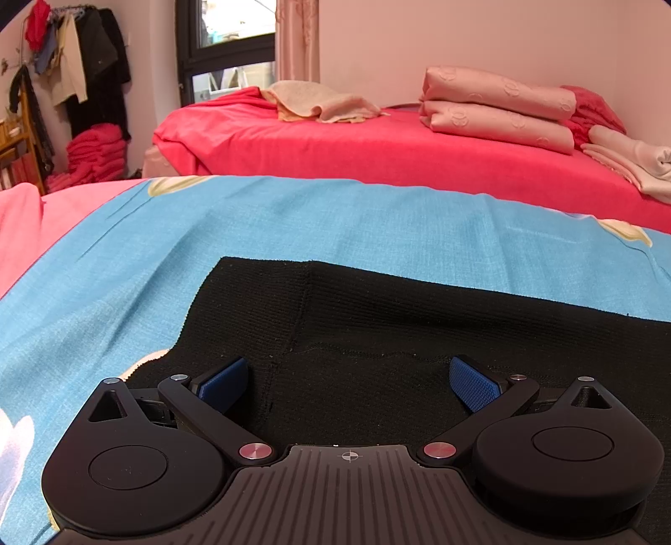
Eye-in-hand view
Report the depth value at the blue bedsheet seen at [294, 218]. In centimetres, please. 27.2 centimetres.
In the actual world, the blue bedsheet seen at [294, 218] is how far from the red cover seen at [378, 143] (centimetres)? 52.1 centimetres.
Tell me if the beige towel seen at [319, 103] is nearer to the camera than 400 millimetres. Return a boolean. False
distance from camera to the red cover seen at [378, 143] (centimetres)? 69.6 centimetres.
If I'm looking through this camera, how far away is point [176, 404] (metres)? 0.076 metres.
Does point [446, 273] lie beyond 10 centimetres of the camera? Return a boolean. True
